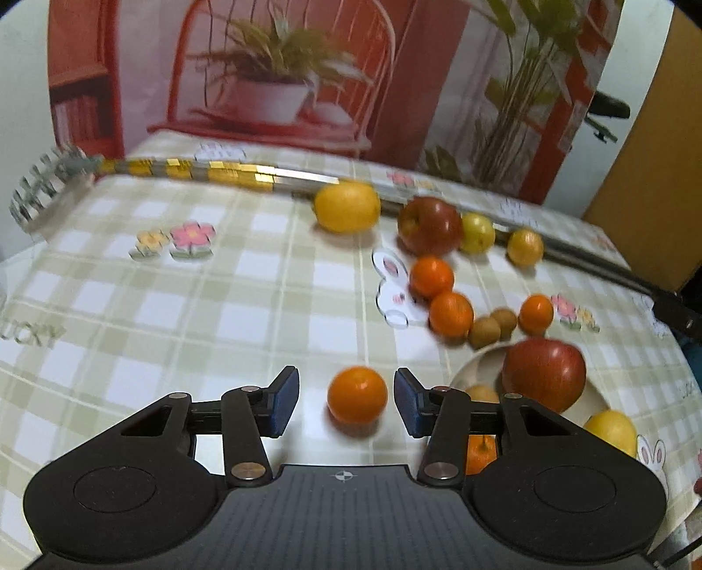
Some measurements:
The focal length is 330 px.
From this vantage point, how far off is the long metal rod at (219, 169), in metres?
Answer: I'd estimate 0.330 metres.
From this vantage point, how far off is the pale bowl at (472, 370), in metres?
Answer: I'd estimate 0.212 metres.
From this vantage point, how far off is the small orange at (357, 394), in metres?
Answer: I'd estimate 0.171 metres.
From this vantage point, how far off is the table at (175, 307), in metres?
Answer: I'd estimate 0.220 metres.
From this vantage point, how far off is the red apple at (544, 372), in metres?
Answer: I'd estimate 0.183 metres.
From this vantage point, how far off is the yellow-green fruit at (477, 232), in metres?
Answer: I'd estimate 0.323 metres.
